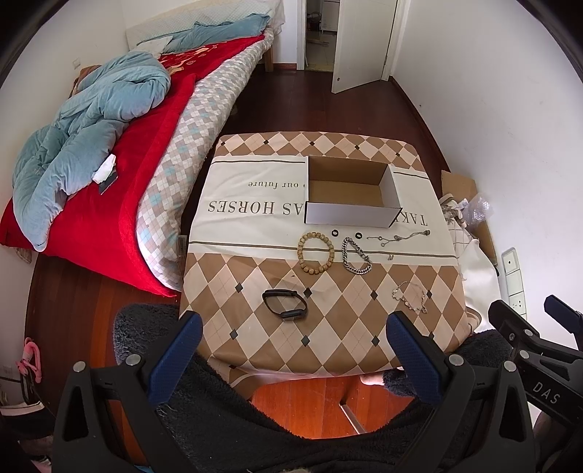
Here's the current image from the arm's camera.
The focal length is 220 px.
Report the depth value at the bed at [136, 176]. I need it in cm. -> 43.6 cm.
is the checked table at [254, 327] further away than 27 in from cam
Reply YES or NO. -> NO.
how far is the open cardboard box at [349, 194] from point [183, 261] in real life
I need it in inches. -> 16.8 in.
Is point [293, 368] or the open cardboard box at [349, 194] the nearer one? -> Point [293, 368].
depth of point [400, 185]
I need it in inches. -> 19.3 in.
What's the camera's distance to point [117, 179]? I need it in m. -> 0.435 m.
